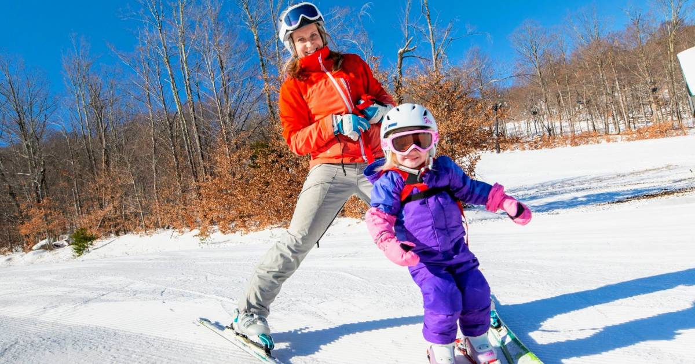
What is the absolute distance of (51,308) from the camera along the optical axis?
3219 mm

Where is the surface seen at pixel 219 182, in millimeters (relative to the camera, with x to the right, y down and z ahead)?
(-4471, 20, 12945)

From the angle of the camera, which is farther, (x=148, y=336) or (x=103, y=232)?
(x=103, y=232)

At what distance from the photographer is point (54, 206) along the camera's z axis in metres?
27.3

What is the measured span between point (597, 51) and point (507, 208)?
44.3 meters

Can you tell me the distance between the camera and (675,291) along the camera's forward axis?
246 cm

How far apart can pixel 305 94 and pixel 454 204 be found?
43.9 inches

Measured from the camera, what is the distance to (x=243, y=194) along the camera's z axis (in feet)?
39.1

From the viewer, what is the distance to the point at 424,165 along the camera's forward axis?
6.29 ft

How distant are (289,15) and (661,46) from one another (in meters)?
46.6

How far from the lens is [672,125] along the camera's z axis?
2834 cm

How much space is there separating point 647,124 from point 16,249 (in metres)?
60.1

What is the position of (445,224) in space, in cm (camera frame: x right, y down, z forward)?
(47, 21, 179)

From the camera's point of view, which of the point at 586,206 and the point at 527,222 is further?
the point at 586,206

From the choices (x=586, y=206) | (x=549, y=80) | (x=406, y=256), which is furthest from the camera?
(x=549, y=80)

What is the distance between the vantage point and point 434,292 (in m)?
1.67

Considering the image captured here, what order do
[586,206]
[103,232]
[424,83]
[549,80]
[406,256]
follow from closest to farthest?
[406,256] → [586,206] → [424,83] → [103,232] → [549,80]

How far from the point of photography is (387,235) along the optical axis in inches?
66.7

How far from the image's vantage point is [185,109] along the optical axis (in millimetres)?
21766

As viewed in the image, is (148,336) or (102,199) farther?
(102,199)

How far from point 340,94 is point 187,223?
569 inches

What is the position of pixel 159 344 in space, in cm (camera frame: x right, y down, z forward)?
(-114, 98, 224)

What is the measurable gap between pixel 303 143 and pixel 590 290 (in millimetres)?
2311
